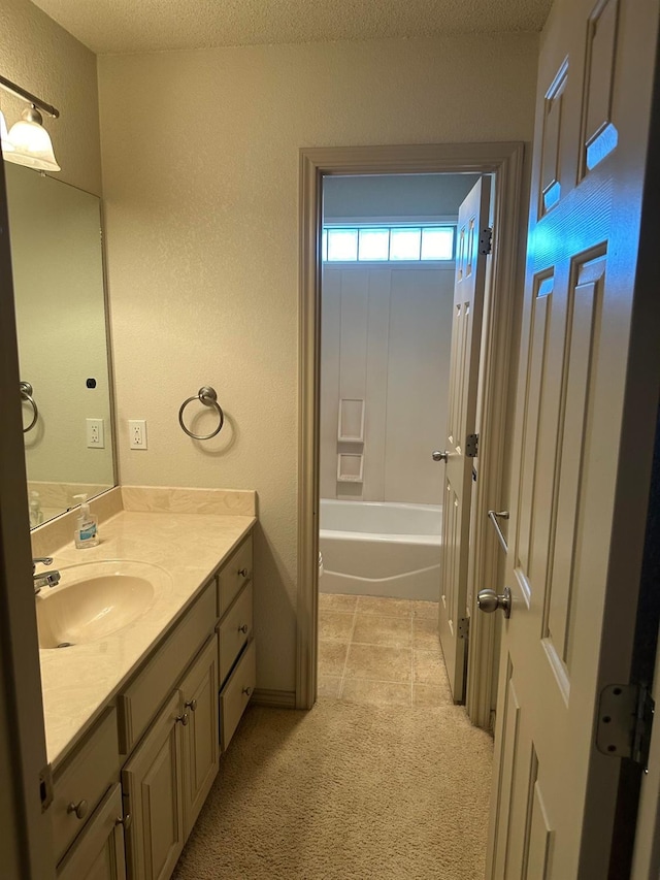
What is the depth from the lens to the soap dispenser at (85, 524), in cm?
191.6
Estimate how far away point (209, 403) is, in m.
2.223
